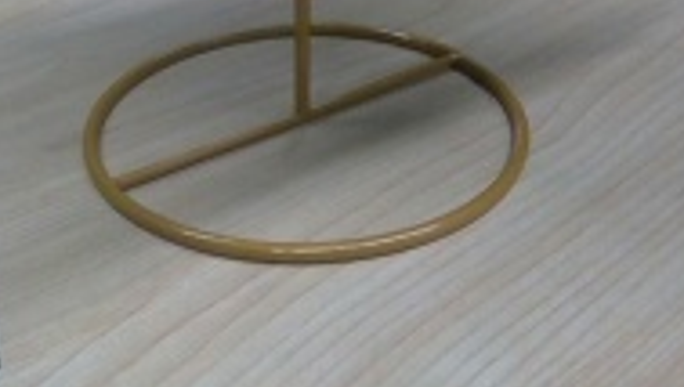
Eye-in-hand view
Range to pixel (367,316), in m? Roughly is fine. 0.21
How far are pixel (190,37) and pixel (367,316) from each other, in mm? 191
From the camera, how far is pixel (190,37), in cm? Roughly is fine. 35
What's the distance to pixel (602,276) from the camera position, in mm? 225
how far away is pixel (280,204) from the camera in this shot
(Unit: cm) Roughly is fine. 25
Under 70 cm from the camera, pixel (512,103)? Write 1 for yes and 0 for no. 1
